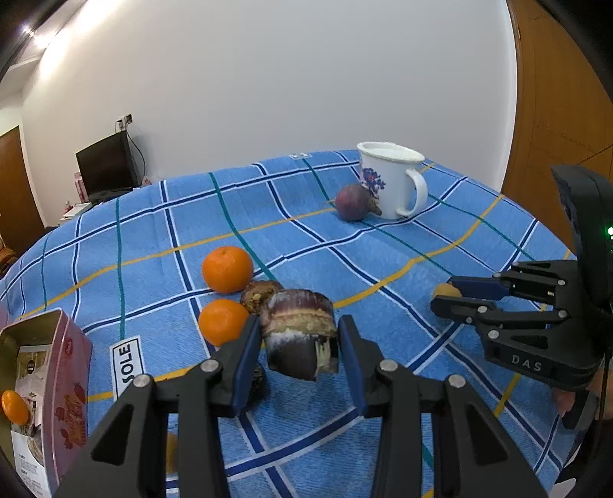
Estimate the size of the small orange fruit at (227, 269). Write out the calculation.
Physical size ≈ 4.6 cm
Opposite edges: (202, 269), (253, 269)
Apparent size = 253 - 202 = 51 px
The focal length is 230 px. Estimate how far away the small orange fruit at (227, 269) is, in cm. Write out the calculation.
Depth = focal length * physical size / apparent size = 230 * 4.6 / 51 = 20.7 cm
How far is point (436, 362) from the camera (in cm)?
13.9
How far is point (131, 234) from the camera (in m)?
0.25
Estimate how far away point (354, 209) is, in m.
0.29
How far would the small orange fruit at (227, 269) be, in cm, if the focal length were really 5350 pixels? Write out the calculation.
Depth = focal length * physical size / apparent size = 5350 * 4.6 / 51 = 482.5 cm
